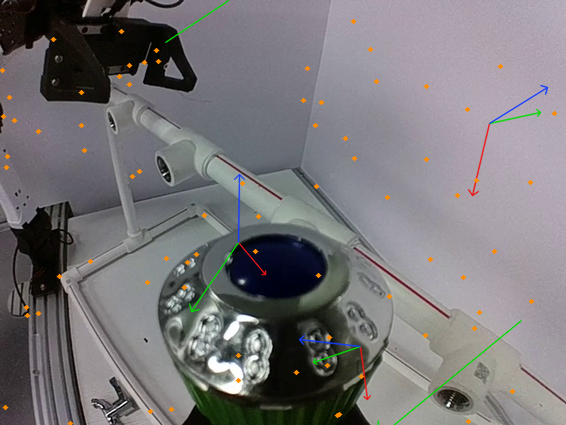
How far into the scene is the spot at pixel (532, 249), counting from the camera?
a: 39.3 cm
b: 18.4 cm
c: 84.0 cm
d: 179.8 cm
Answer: a
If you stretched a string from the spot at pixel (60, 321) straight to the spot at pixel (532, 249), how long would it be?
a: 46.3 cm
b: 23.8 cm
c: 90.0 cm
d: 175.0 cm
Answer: c
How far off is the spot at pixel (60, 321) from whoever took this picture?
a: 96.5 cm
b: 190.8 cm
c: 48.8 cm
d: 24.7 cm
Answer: c
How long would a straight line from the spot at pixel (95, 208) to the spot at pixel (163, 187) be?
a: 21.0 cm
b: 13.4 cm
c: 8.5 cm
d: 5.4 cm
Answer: a
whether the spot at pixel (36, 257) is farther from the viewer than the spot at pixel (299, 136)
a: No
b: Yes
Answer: a
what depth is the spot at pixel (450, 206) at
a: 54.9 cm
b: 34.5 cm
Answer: a
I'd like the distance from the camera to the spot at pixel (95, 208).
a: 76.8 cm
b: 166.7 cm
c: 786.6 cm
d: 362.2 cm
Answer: a
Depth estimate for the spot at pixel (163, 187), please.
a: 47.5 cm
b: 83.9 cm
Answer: b
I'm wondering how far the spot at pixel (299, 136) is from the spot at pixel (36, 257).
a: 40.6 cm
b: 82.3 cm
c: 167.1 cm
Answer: b
